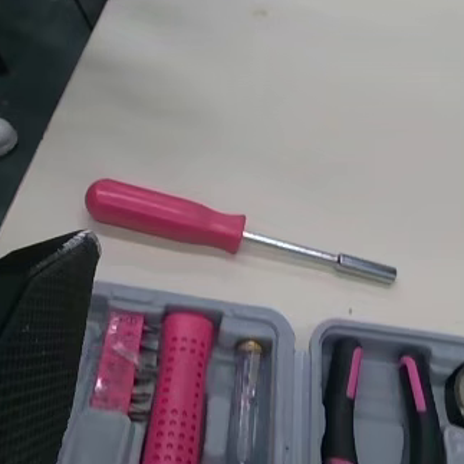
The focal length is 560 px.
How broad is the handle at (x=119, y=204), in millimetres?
Approximately 22 mm.
